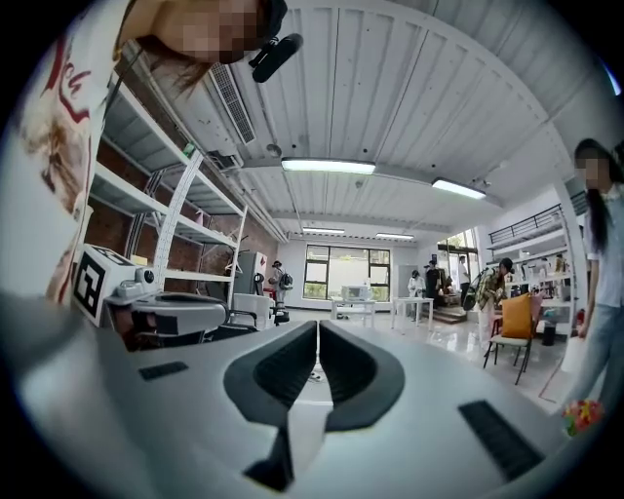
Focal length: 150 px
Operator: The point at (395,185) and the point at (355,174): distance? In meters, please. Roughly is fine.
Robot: ~0.86 meters
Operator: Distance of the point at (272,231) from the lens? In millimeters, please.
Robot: ~4670 millimeters
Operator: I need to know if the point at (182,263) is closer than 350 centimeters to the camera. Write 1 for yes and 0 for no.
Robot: 1
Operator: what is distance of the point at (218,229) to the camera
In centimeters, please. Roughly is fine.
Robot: ~230 centimeters
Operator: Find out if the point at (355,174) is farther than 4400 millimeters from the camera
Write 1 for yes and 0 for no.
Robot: 0
